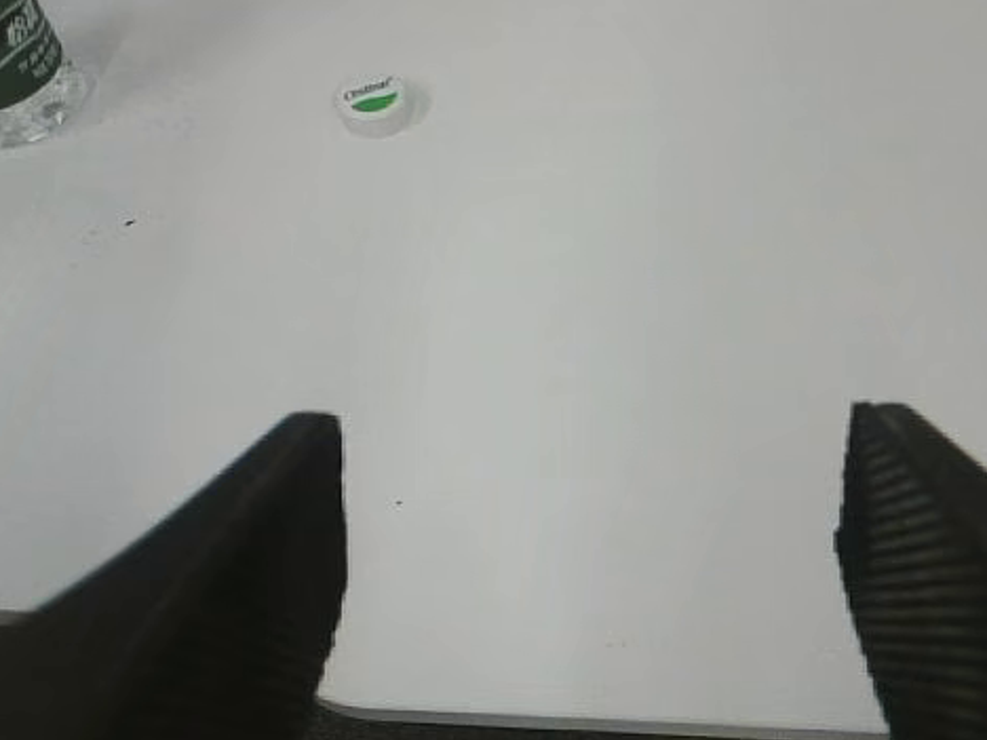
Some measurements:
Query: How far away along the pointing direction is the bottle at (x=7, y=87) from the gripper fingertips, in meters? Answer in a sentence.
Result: In the gripper's forward direction, the gap from the tips to the bottle at (x=7, y=87) measures 0.323 m.
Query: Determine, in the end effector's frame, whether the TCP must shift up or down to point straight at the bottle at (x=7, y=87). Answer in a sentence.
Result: In the gripper frame, pointing straight at the bottle at (x=7, y=87) requires the gripper to move down.
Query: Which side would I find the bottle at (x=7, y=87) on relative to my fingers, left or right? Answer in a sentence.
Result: Relative to the gripper, the bottle at (x=7, y=87) is on the left.
